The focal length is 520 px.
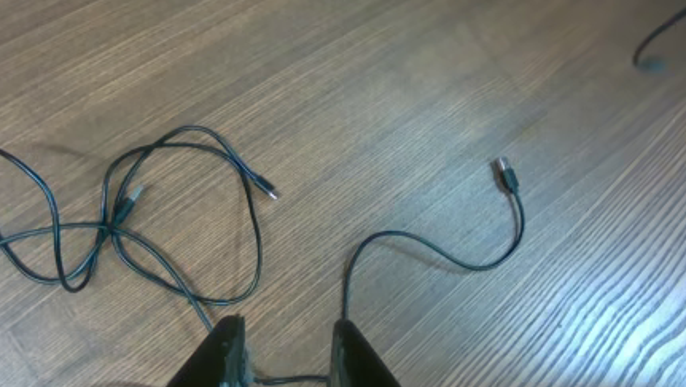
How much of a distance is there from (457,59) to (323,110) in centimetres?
15.6

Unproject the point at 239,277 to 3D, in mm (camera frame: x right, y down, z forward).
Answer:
(-78, 63, 386)

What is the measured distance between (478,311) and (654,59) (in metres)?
0.39

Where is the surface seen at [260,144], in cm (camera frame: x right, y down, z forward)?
(-6.9, -4.1, 41.9)

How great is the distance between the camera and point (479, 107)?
50.6 centimetres

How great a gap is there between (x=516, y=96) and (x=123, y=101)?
37.2 cm

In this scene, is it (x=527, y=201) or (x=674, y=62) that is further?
(x=674, y=62)

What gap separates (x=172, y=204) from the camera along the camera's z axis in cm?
38.3

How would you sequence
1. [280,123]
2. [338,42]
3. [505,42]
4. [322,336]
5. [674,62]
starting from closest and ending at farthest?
[322,336] → [280,123] → [338,42] → [505,42] → [674,62]

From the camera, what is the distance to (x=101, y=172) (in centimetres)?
37.0

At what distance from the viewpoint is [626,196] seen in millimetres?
537

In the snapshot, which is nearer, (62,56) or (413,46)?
(62,56)

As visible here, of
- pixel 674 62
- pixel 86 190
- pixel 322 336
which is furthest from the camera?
pixel 674 62

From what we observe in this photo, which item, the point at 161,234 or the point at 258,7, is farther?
the point at 258,7

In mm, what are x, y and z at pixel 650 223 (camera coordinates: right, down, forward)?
(300, 29, 537)

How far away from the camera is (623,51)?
596mm

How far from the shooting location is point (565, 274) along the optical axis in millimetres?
486

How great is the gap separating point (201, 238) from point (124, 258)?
2.22 inches

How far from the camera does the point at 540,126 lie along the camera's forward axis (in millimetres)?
525

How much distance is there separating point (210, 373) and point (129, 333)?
1.039ft

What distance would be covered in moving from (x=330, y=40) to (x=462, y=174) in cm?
17.1

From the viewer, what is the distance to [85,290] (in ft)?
1.14

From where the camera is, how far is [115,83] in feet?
1.28
